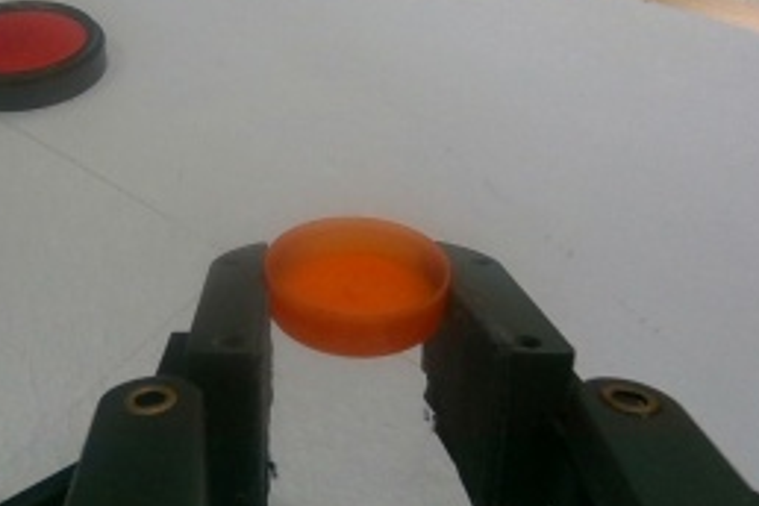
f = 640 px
how far away is the shallow orange cap at (357, 272) from the camera in this shot
Answer:
100 mm
The shallow orange cap at (357, 272) — how wide is it in reality?
Answer:
26 mm
